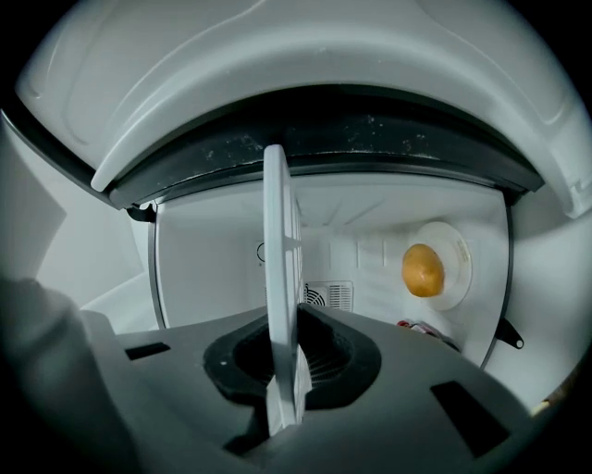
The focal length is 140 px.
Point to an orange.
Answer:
[424,268]

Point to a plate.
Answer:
(460, 245)

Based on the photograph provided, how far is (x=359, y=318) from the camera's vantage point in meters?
0.072
